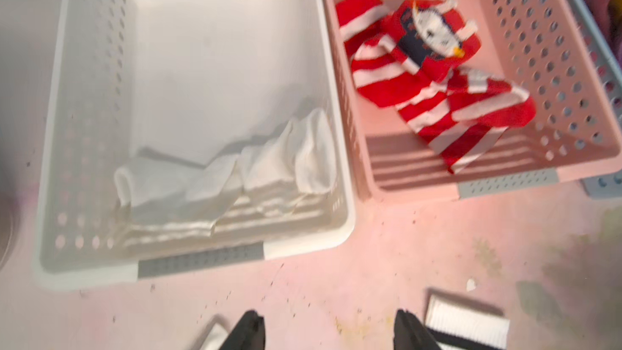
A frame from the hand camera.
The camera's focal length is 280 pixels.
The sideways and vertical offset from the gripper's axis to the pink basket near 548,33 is 0.209 m right and 0.060 m up.
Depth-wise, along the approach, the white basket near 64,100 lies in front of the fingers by 0.149 m.
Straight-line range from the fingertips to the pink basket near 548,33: 0.315 m.
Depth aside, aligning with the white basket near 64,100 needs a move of 0.202 m left and 0.023 m up.
